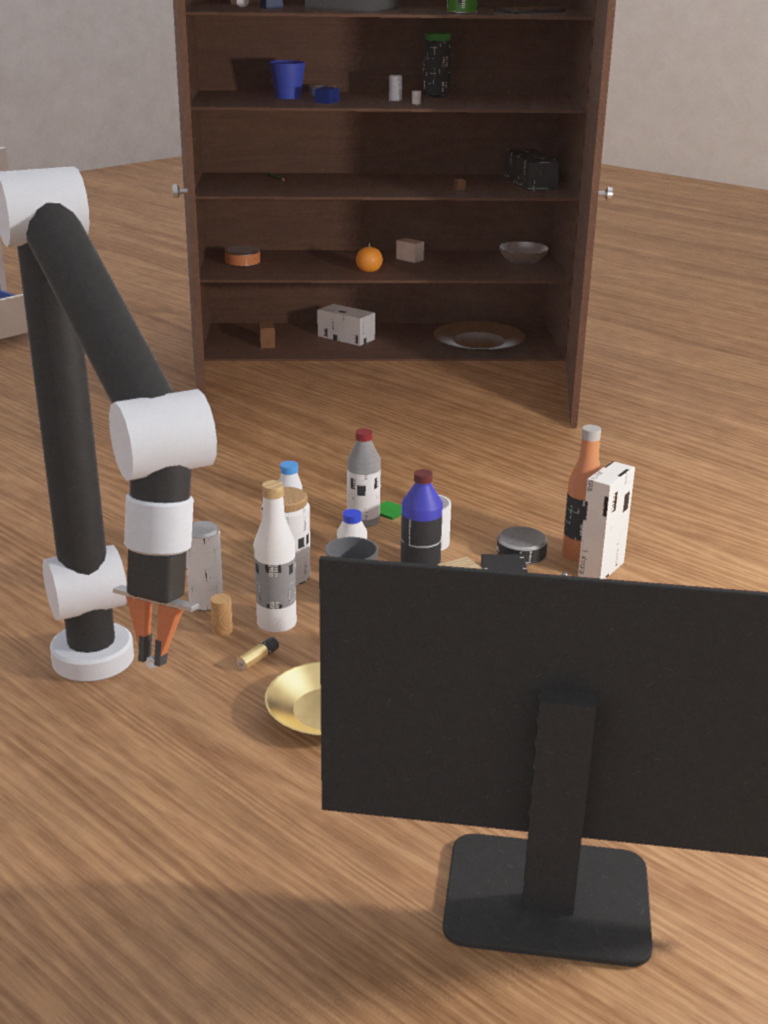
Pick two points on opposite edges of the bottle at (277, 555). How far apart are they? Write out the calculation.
Real size ≈ 5.9 cm
Endpoints: (254, 556), (294, 555)
Size in pixels = √((294 - 254)² + (556 - 555)²) = 40 px
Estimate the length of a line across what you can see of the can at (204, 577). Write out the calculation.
Real size ≈ 14.0 cm
Endpoints: (201, 521), (206, 610)
Size in pixels = √((206 - 201)² + (610 - 521)²) = 89 px
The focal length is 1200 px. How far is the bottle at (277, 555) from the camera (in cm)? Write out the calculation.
Distance from the camera = focal length · real size / size in pixels = 1200 · 5.9 / 40 = 177.0 cm
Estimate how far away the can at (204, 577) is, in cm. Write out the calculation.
Distance from the camera = focal length · real size / size in pixels = 1200 · 14.0 / 89 = 188.8 cm
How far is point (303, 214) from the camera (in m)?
3.06
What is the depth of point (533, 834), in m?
1.25
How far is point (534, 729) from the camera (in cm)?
122.5
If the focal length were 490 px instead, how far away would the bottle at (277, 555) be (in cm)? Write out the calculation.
Distance from the camera = focal length · real size / size in pixels = 490 · 5.9 / 40 = 72.3 cm
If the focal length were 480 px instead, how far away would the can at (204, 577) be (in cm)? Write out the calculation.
Distance from the camera = focal length · real size / size in pixels = 480 · 14.0 / 89 = 75.5 cm
